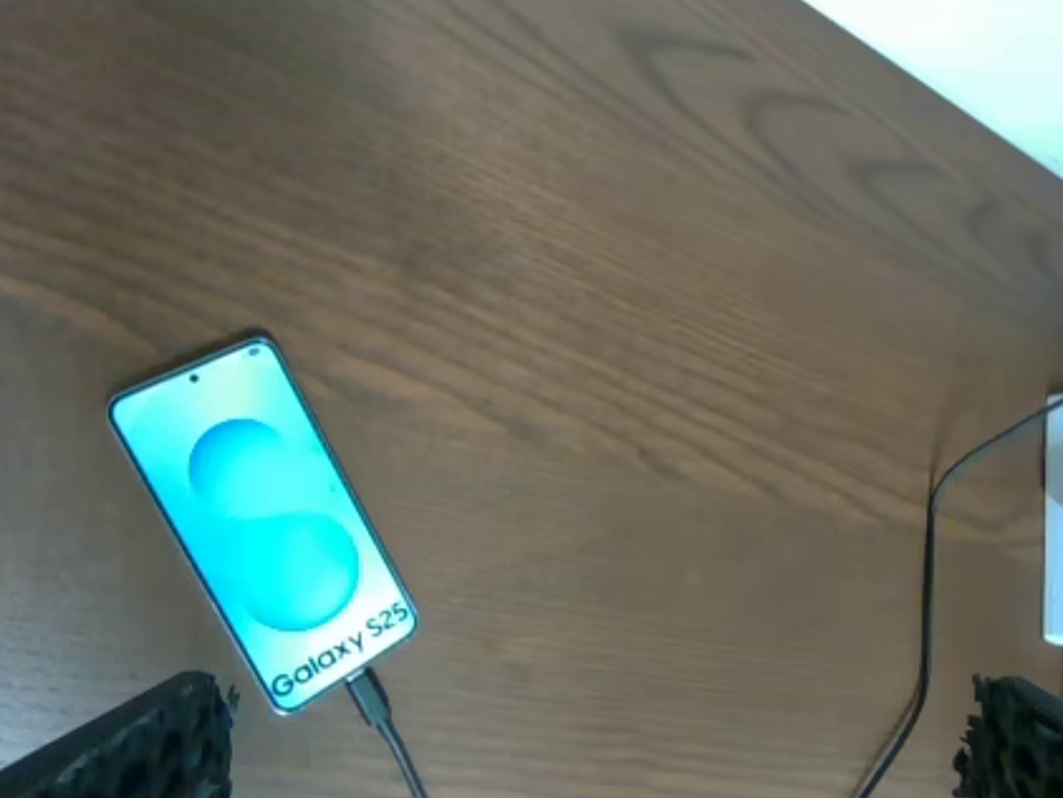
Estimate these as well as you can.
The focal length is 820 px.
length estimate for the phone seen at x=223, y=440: 5.7 inches.
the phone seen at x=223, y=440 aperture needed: 2.7 inches.
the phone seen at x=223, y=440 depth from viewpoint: 13.0 inches.
